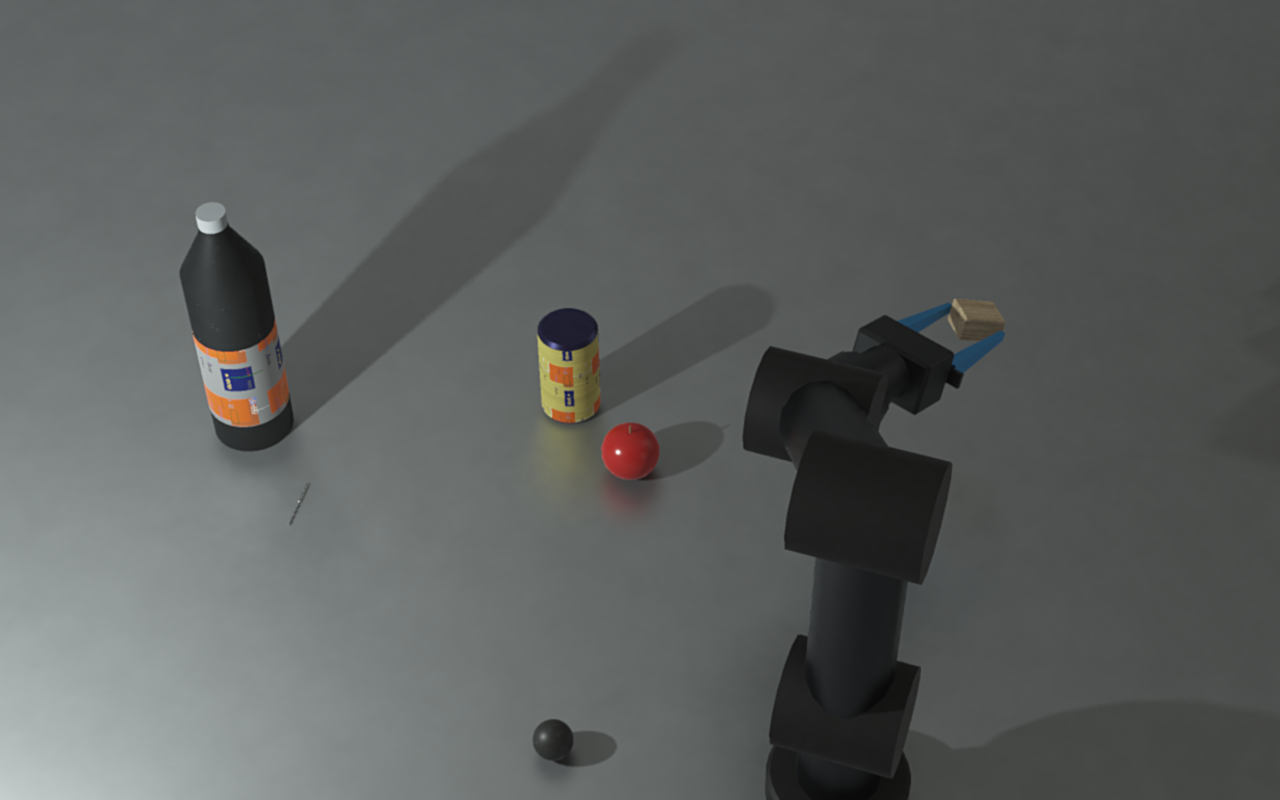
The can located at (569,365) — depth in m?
2.26

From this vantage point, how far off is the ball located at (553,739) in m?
2.00

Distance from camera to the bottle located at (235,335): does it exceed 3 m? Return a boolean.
False

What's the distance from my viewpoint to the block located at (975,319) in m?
2.19

